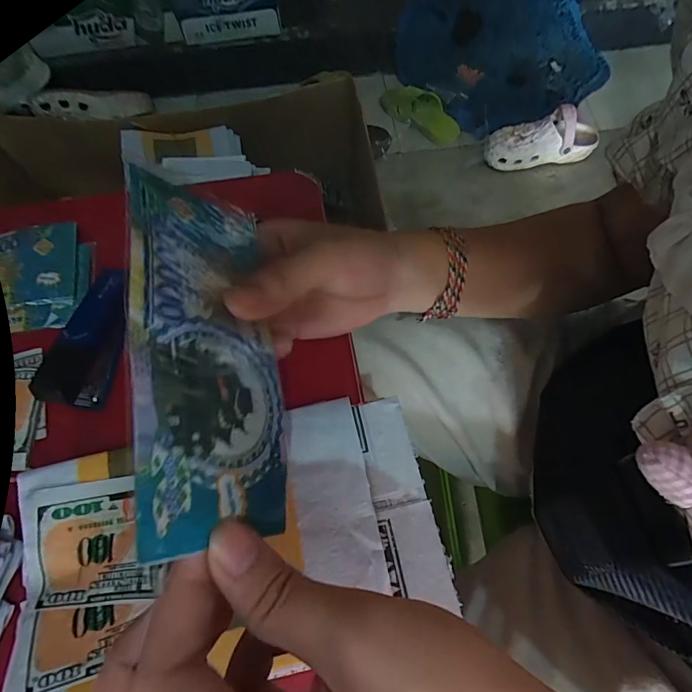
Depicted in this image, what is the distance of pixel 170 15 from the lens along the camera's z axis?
0.925 m

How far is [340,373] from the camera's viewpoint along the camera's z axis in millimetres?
261

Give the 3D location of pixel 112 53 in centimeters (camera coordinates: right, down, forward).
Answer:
(-55.9, -69.9, 98.2)

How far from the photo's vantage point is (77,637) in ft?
0.662

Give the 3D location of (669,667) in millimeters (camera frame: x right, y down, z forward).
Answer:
(207, 205, 262)

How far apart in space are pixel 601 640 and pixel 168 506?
12.17 inches

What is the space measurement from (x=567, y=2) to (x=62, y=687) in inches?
58.67

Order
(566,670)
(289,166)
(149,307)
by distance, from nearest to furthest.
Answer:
1. (149,307)
2. (566,670)
3. (289,166)

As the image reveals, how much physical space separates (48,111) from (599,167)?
49.01 inches

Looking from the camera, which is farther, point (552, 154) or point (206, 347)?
point (552, 154)

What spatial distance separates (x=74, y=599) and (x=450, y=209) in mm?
936

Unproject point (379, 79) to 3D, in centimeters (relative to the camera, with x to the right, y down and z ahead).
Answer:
(8.9, -71.7, 110.3)

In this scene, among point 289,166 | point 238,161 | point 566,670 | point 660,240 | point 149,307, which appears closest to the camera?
point 149,307

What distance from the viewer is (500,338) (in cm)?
36.1

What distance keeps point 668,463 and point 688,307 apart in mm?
74

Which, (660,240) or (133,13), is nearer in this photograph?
(660,240)

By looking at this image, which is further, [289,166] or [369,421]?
[289,166]

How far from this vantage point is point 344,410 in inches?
9.42

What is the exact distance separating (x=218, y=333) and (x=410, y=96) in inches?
41.60

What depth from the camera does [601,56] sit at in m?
1.089

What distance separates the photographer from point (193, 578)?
11.9 cm

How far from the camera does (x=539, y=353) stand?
350mm

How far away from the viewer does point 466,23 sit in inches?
39.50
